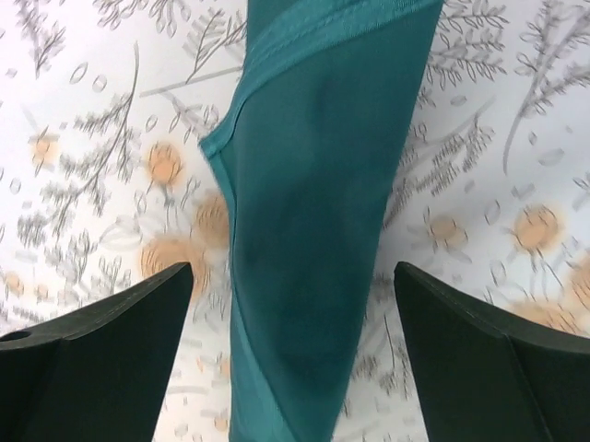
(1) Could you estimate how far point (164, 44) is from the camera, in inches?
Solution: 6.3
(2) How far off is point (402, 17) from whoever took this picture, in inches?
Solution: 4.7
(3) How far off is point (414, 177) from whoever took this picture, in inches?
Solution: 6.2
